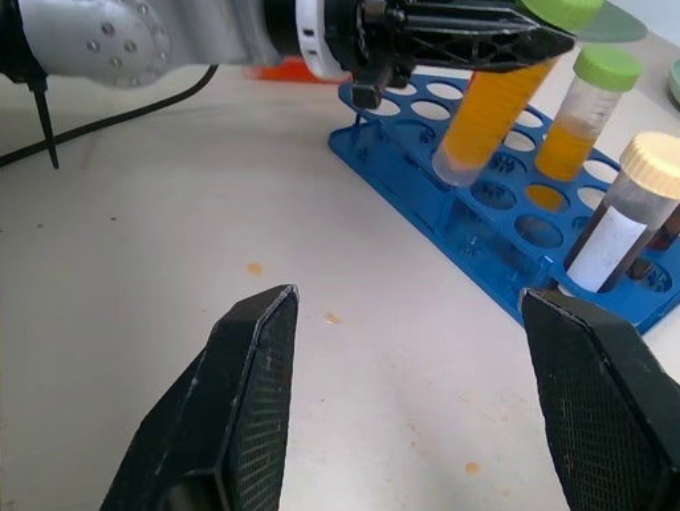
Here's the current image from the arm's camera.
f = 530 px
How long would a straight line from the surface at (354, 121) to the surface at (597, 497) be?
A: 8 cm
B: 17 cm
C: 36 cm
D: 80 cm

C

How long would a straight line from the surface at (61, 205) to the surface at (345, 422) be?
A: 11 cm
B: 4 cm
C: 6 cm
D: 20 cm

D

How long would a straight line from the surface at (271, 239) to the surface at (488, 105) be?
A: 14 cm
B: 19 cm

A

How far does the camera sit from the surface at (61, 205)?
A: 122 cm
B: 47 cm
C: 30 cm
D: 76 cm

C

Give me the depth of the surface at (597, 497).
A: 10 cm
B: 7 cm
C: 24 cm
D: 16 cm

B

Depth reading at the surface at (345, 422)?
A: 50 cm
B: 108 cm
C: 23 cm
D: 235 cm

C

